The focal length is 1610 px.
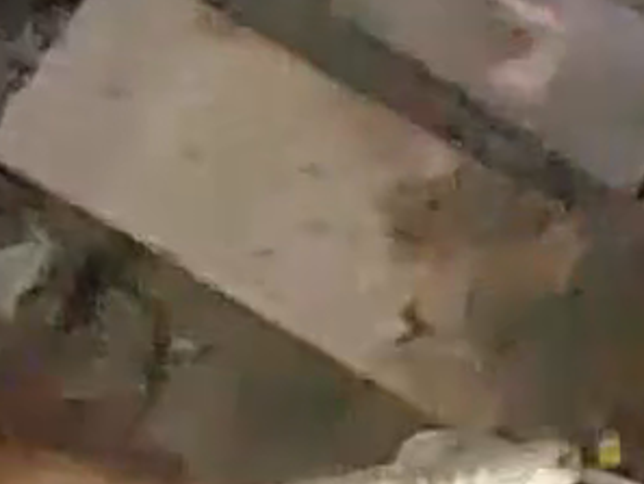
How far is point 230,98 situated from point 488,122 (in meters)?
0.251

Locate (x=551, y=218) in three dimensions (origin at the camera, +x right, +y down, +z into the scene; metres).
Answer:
(0.219, -0.023, 1.519)

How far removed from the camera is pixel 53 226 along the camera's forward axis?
1518mm

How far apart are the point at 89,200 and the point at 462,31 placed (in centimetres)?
39.9

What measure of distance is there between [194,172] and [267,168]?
69mm

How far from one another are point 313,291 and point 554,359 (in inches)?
9.11

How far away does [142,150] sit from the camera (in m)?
1.532

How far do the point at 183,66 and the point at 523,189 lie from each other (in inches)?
13.76

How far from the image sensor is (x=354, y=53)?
1.653 m

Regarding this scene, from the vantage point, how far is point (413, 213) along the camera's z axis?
1.517 meters

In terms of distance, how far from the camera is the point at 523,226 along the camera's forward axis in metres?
1.512

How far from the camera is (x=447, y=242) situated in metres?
1.500

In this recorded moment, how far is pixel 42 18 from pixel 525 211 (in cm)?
49.0

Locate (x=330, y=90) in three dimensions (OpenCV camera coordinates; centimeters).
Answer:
(0.9, -14.8, 157.5)

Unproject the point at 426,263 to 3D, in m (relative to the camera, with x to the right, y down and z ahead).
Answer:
(0.097, 0.020, 1.499)

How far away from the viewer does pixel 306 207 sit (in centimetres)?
152.4

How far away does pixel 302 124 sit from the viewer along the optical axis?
1.546 m

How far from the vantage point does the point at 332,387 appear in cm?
147.9
